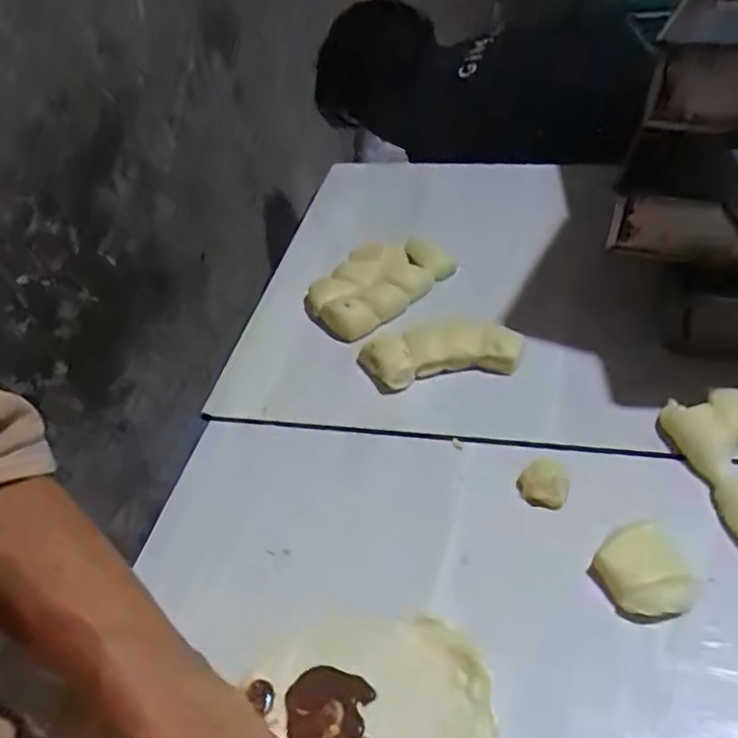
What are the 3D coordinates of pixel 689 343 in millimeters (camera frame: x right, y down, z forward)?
(285, -23, 557)

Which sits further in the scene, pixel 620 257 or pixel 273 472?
pixel 273 472

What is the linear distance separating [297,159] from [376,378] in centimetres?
29.4

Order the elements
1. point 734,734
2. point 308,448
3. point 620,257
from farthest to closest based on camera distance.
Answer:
point 308,448
point 620,257
point 734,734

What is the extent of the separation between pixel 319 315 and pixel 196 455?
19.1cm

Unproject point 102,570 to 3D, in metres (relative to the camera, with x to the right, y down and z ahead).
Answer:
(-0.138, 0.105, 0.326)

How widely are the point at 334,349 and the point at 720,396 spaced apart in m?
0.307

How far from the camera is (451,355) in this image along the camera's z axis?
516mm

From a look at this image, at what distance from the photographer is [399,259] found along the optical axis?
63.0cm

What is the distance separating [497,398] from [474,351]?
0.045 m

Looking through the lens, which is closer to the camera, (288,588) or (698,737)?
(698,737)

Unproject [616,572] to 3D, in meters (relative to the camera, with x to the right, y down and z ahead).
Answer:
(0.144, 0.118, 0.363)

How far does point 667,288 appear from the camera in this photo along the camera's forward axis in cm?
52.3

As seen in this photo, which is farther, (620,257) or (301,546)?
(301,546)

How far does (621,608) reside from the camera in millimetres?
363

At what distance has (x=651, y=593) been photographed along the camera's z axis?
1.174 ft

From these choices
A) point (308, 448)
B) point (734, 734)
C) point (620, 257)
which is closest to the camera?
point (734, 734)

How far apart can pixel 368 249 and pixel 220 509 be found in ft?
0.994

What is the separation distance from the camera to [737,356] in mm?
552

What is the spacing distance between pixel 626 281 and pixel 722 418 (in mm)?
146

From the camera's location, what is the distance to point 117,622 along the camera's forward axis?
11.98 inches

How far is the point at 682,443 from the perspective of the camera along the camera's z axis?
448mm

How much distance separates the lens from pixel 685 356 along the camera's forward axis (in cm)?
56.9
